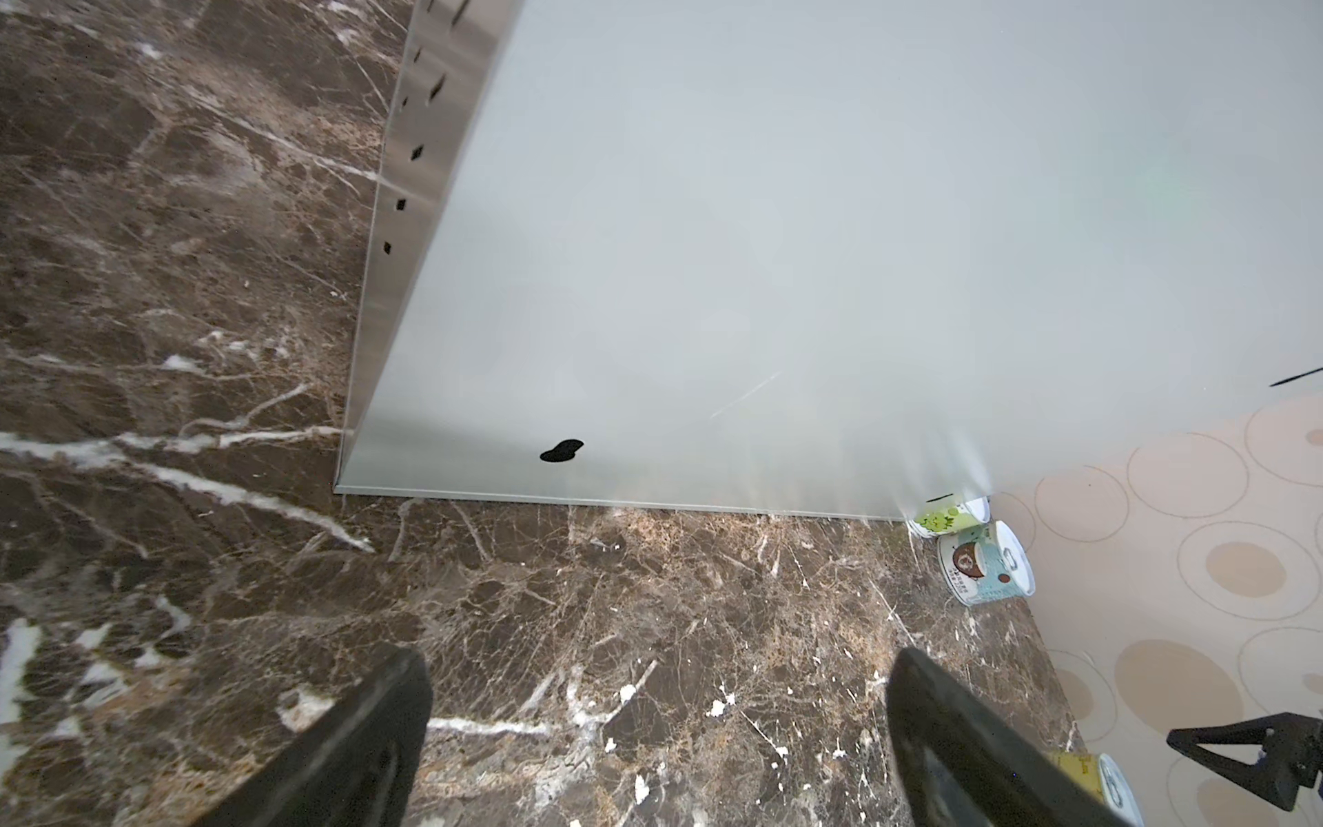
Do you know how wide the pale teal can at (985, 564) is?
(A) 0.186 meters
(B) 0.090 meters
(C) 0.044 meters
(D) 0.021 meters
B
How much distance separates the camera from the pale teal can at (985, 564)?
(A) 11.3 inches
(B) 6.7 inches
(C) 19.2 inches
C
